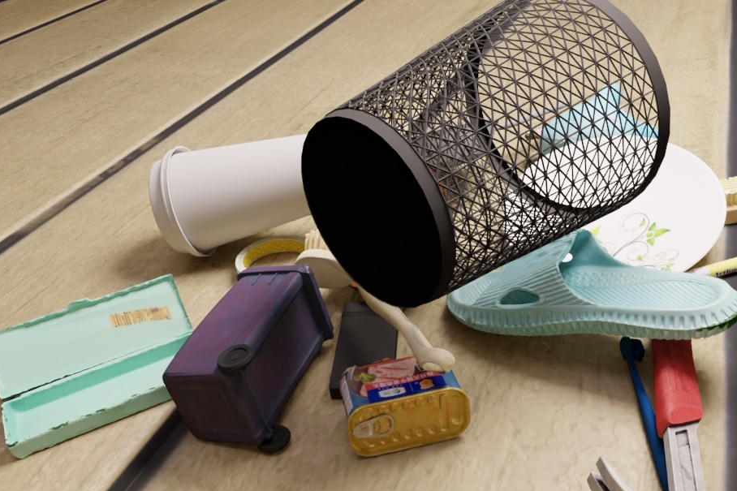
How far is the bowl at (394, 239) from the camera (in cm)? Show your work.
Edges: (394, 154), (394, 305)
Real size parallel to the image plane: about 16.2 cm
Apparent size = 305 - 154 = 151 px
Focal length: about 740 px
Distance = focal length * real size / apparent size = 740 * 16.2 / 151 = 79.4 cm
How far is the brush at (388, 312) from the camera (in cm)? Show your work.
Edges: (304, 237), (451, 371)
Real size parallel to the image plane: about 18.0 cm
Apparent size = sqrt((451 - 304)^2 + (371 - 237)^2) = 199 px
Distance = focal length * real size / apparent size = 740 * 18.0 / 199 = 66.9 cm
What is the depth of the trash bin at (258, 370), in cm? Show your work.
Edges: (288, 265), (213, 441)
Real size parallel to the image plane: about 17.0 cm
Apparent size = sqrt((288 - 213)^2 + (441 - 265)^2) = 191 px
Distance = focal length * real size / apparent size = 740 * 17.0 / 191 = 65.9 cm
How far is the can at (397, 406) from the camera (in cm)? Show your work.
Edges: (346, 424), (469, 401)
Real size parallel to the image plane: about 10.3 cm
Apparent size = sqrt((469 - 346)^2 + (424 - 401)^2) = 125 px
Distance = focal length * real size / apparent size = 740 * 10.3 / 125 = 61.0 cm
